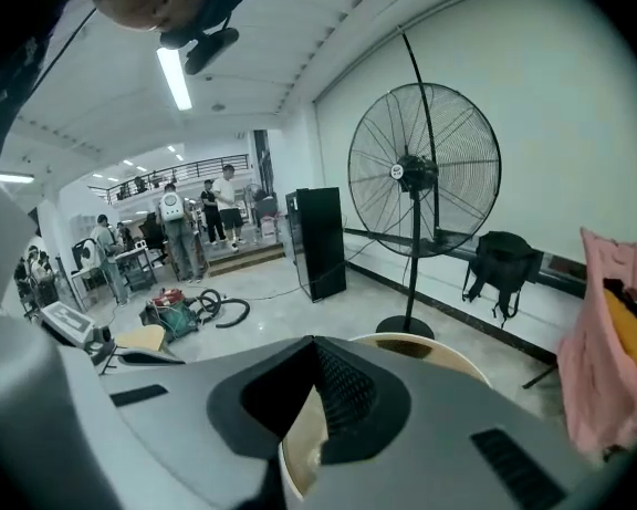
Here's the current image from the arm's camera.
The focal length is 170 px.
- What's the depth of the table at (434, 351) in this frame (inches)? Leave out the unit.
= 19.4
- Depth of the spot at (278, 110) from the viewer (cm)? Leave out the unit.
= 274.8
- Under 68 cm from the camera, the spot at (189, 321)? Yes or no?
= no
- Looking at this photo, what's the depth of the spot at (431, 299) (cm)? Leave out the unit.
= 129.0
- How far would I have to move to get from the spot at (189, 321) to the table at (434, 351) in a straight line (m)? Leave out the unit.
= 1.876
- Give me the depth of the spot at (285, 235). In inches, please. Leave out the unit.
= 113.6
